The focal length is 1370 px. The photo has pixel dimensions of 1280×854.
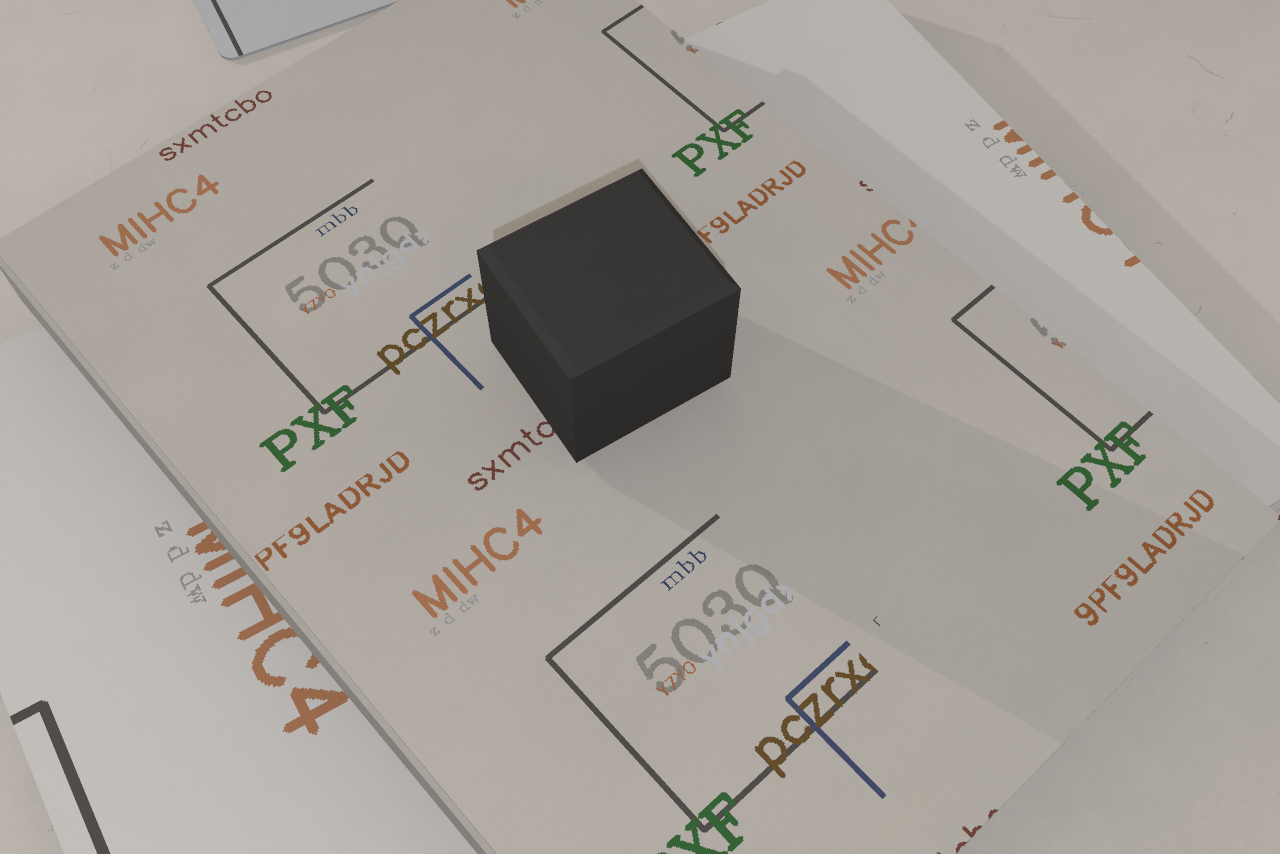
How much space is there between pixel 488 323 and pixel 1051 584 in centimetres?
10.0

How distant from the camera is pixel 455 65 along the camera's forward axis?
0.267 meters

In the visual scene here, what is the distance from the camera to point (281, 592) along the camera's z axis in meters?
0.213

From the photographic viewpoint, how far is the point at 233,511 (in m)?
0.219

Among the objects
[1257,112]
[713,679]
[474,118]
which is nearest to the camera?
[713,679]

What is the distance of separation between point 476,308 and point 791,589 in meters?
0.074

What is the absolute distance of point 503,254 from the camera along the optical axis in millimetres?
209

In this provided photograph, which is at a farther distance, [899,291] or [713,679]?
[899,291]

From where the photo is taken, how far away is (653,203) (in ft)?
0.703

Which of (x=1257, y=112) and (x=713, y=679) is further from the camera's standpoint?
(x=1257, y=112)

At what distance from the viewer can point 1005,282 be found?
0.862 ft

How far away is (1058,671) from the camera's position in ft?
0.679

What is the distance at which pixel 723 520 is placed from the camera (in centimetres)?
21.9

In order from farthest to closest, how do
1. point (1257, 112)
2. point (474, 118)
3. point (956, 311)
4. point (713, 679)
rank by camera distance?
point (1257, 112) → point (474, 118) → point (956, 311) → point (713, 679)

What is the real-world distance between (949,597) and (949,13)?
15.7 cm

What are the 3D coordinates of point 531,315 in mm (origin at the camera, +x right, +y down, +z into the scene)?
(-16, -17, 205)

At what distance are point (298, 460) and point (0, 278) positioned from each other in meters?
0.094

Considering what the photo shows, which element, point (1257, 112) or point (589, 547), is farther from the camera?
point (1257, 112)

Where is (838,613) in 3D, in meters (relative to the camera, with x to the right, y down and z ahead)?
(0.031, 0.029, 0.211)

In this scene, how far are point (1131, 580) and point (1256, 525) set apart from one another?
0.078ft

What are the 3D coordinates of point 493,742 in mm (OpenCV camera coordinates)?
(-22, 46, 201)

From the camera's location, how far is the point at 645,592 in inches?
8.38

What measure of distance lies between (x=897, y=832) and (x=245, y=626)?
0.110 metres
